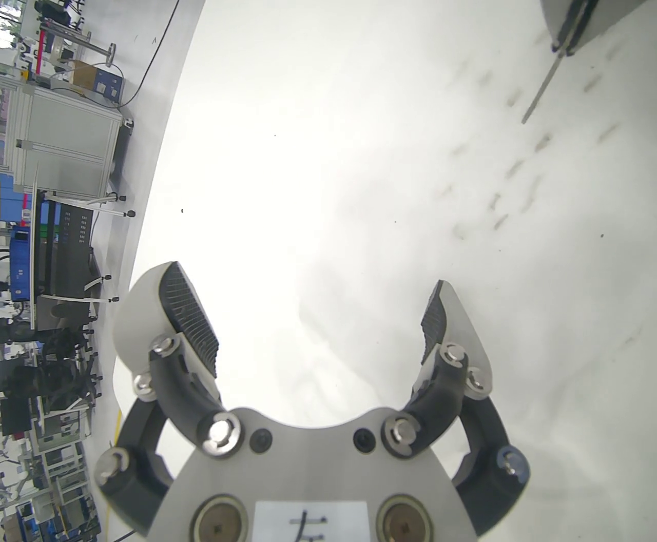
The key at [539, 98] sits 0.10 metres from the camera.
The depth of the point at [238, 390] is 0.23 metres.
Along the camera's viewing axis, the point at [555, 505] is 0.10 metres out.
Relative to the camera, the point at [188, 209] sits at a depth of 0.27 metres.
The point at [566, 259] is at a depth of 0.10 metres.
